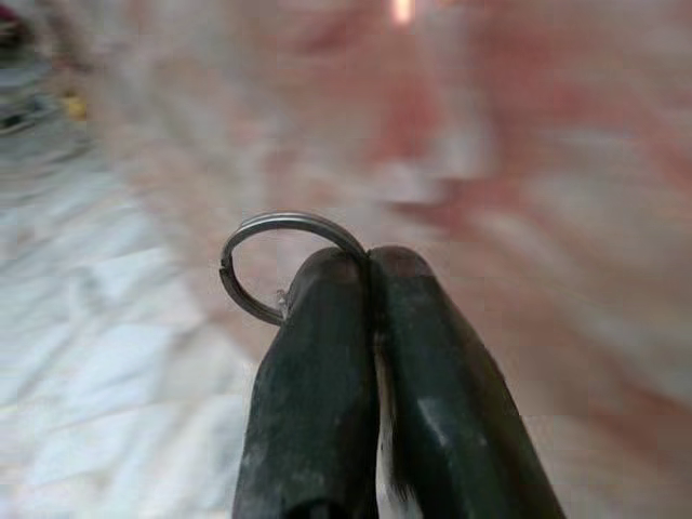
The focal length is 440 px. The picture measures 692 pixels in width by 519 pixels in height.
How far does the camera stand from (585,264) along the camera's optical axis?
0.497ft

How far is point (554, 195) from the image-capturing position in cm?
14.6

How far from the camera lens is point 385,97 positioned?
178 millimetres

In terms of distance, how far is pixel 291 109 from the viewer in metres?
0.236

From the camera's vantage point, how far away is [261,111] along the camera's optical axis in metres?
0.263

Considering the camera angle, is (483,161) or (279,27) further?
(279,27)

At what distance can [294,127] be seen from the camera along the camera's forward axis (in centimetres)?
24.3

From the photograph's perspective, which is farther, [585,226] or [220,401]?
[220,401]

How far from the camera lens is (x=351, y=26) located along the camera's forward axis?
0.170 m

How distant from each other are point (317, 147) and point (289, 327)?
18.6 cm

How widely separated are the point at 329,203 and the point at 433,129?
0.342 feet

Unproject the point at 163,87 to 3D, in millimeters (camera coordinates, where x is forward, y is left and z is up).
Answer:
(367, 154, 143)

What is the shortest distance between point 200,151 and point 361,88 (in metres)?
0.242

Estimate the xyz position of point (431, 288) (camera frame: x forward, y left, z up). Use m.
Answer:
(0.073, -0.015, -0.006)

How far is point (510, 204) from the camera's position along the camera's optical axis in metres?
0.161

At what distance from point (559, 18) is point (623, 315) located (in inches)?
3.95

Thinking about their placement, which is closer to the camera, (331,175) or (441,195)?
(441,195)
